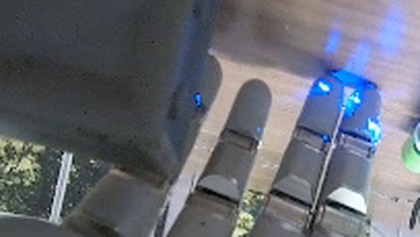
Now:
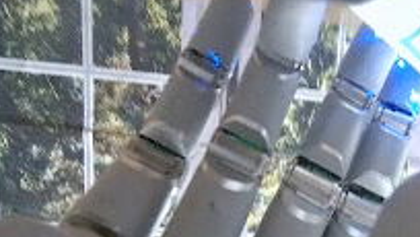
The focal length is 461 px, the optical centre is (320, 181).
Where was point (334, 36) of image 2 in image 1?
hidden
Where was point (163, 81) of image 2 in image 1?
out of view
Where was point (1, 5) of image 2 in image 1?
out of view
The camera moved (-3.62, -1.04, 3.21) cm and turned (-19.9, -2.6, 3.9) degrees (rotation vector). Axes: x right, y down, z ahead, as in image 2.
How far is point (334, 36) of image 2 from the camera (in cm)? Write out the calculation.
In image 1: hidden, so can't triangulate
Estimated depth ≈ 61.7 cm
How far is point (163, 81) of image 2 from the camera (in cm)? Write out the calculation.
In image 1: out of view, so can't triangulate
Estimated depth ≈ 59.5 cm
